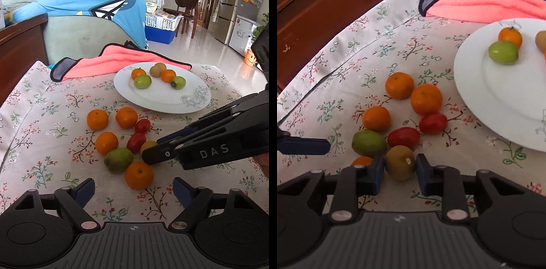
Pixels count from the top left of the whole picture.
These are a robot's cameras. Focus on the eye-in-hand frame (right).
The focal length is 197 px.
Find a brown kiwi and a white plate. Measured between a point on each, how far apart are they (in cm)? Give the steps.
Brown kiwi: at (400, 162), depth ≈ 13.5 cm
White plate: at (519, 119), depth ≈ 15.1 cm
Offset across the image ≈ 11.1 cm
Depth offset = 15.1 − 13.5 = 1.6 cm
Distance = √(offset across the image² + depth offset²) = √(11.1² + 1.6²) = 11.2 cm
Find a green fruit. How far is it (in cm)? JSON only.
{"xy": [368, 142], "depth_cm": 18.3}
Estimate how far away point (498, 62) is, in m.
0.194
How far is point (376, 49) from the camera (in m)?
0.322
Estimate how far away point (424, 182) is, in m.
0.098
